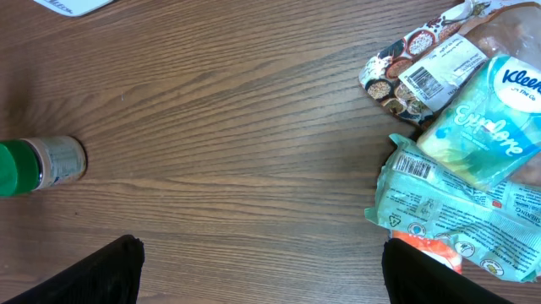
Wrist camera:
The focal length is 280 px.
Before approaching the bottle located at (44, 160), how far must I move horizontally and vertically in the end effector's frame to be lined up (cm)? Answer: 27.6 centimeters left, 7.8 centimeters down.
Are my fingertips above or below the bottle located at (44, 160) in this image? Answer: Below.
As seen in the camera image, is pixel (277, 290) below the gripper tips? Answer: Yes.
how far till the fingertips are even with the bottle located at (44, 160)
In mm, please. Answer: 224 millimeters.
